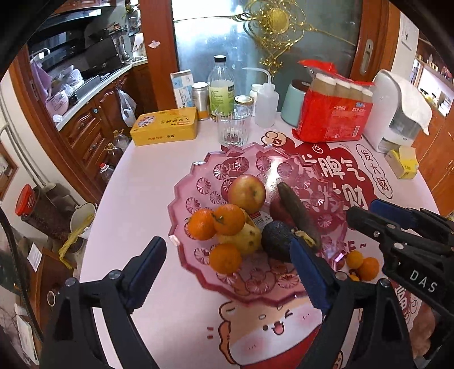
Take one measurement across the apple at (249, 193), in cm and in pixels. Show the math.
True span ≈ 6.2 cm
Edge pixels: (231, 183), (264, 202)
Span in pixels = √((264 − 231)² + (202 − 183)²) = 38 px
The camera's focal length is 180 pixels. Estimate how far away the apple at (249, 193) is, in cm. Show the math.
Depth = focal length × true span ÷ span in pixels = 180 × 6.2 ÷ 38 = 29.4 cm
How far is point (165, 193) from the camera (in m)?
0.34
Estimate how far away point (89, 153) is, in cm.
96.4
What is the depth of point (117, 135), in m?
1.23
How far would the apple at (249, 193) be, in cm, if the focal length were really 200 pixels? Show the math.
Depth = focal length × true span ÷ span in pixels = 200 × 6.2 ÷ 38 = 32.6 cm
